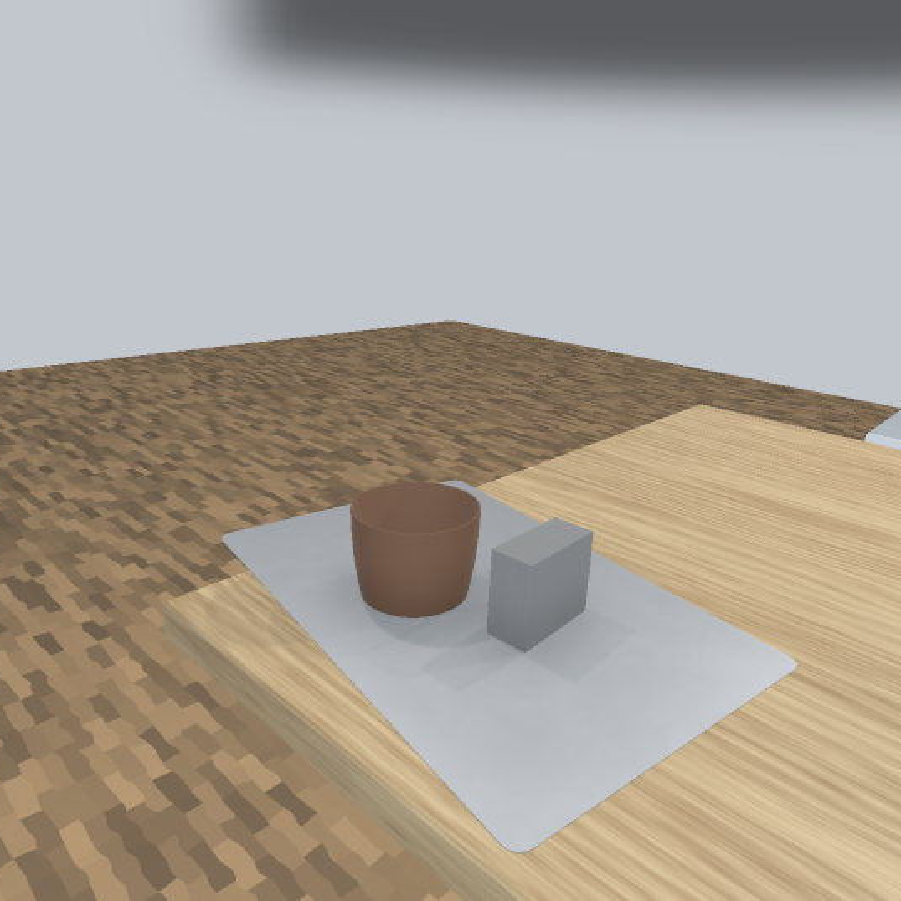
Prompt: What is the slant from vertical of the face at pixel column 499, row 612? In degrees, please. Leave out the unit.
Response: 0

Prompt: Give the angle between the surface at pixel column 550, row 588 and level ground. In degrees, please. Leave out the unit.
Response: 90

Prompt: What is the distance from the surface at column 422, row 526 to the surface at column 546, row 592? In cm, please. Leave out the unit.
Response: 13.2

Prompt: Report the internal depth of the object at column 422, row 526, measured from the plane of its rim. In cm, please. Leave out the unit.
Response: 6.0

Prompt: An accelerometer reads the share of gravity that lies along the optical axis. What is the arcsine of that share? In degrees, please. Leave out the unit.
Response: 19

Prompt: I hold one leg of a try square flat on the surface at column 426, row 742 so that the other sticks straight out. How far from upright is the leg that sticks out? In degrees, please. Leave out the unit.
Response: 0

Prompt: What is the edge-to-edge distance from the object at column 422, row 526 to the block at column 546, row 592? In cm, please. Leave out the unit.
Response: 2.9

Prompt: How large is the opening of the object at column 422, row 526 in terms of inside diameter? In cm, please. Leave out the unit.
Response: 8.6

